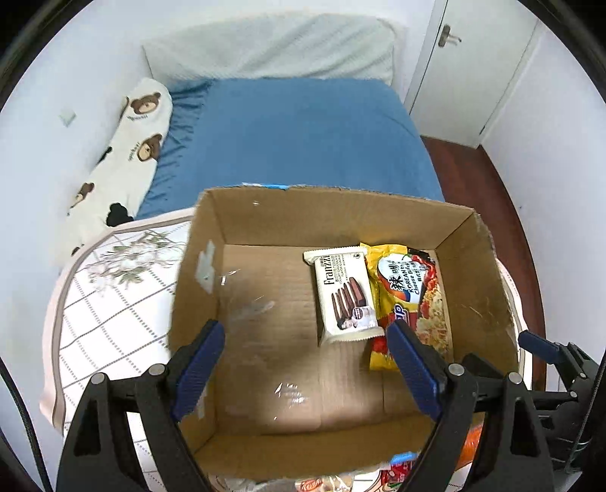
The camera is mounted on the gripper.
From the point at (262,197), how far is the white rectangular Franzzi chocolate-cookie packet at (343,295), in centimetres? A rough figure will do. Around 14 cm, point to point.
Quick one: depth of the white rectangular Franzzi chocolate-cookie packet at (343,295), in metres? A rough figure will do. It's about 0.26 m away.
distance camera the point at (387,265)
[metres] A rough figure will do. The depth is 0.28 m.
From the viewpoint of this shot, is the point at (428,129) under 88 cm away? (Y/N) N.
